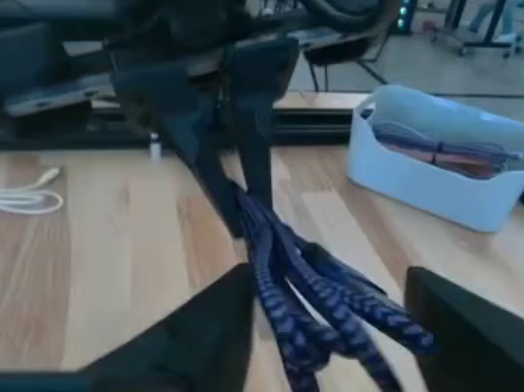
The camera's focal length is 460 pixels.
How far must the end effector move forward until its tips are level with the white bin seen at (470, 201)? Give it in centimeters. 34.4 cm
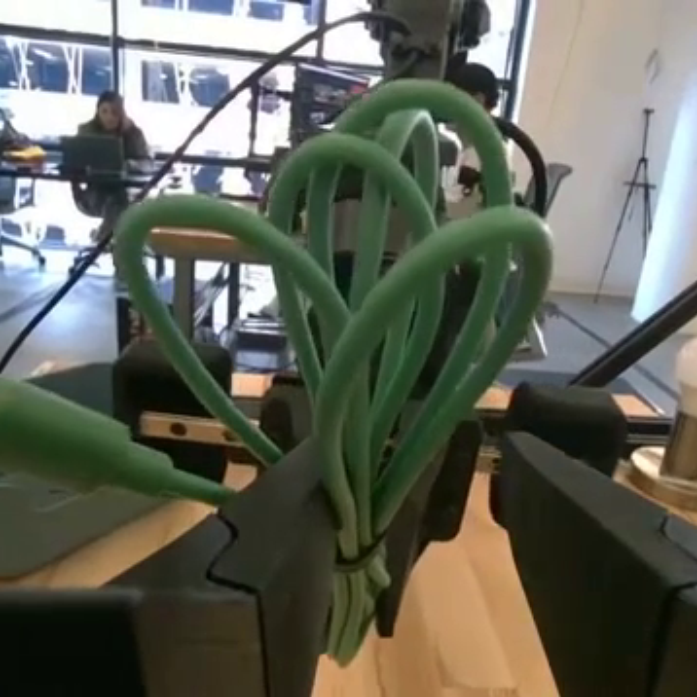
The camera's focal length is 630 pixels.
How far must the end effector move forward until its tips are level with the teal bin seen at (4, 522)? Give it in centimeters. 23.2 cm
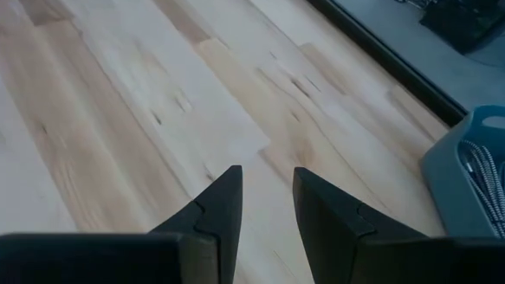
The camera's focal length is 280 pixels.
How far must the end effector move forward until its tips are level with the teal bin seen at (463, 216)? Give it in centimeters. 11.2 cm
